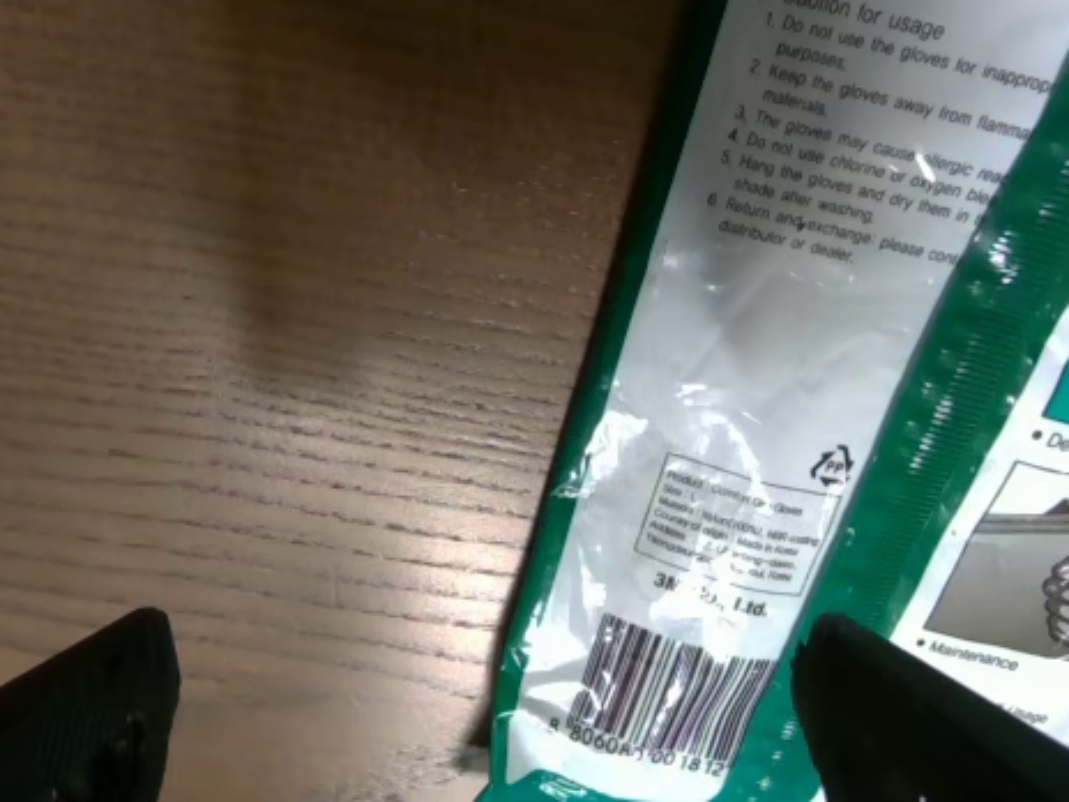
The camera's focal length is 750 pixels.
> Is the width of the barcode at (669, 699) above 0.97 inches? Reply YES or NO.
YES
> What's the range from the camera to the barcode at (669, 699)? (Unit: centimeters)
15.2
